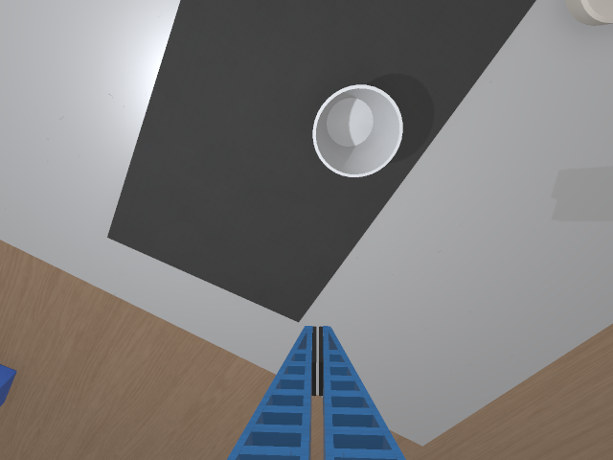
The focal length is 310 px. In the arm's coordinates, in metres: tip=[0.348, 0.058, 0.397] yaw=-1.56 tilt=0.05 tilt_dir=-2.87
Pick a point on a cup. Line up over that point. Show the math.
Cup: pixel (357, 130)
Going straight down, the gripper lands at: (315, 155)
Gap right in the picture ~ 0.050 m
Gap up in the picture ~ 0.029 m
Picture right, in the arm's axes = (cos(yaw), sin(yaw)) = (cos(-1.56), sin(-1.56)) = (0.011, -1.000)
Picture up, in the arm's axes = (-sin(yaw), cos(yaw)) = (1.000, 0.011)
Move = gap right * picture right + gap up * picture up = 0.050 * (0.011, -1.000) + 0.029 * (1.000, 0.011) = (0.030, -0.050) m
New position = tip + move = (0.348, 0.058) + (0.030, -0.050) = (0.378, 0.008) m
Distance to move = sqrt(0.030**2 + (-0.050)**2) = 0.058 m
Lined up to begin with (within 0.02 m)? 0.058 >= 0.02, so no
